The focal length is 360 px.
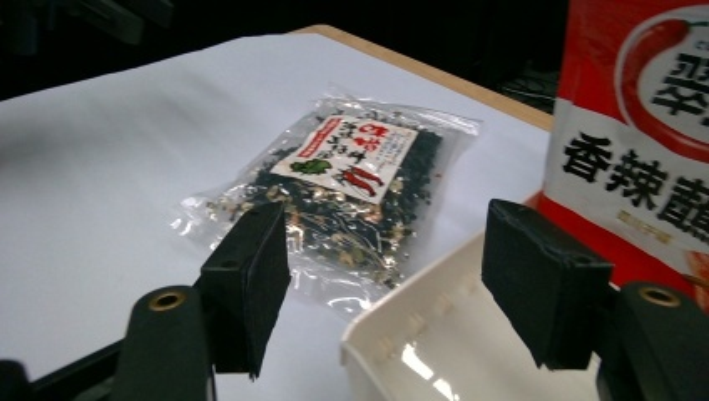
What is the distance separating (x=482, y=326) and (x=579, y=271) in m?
0.186

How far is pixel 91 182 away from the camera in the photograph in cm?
34.7

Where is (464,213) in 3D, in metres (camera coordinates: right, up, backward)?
(0.096, -0.010, -0.313)

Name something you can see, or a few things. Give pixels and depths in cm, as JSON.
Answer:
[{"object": "bag", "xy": [335, 192], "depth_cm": 29.5}]

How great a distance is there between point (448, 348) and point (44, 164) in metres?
0.420

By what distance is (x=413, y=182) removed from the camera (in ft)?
1.025

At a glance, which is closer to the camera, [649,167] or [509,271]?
[509,271]

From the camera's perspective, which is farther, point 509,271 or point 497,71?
point 497,71

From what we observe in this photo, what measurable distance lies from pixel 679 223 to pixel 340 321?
0.631 ft

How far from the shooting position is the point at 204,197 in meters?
0.305

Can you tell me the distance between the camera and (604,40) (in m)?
0.178

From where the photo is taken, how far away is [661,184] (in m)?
0.177

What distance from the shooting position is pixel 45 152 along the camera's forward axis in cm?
38.0

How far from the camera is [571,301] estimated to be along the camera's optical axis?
6.8cm

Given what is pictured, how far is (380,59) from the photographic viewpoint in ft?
1.862

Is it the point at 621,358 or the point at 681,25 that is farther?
the point at 681,25

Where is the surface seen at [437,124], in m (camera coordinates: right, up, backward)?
(0.090, 0.083, -0.389)

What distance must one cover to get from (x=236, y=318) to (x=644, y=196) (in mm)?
209
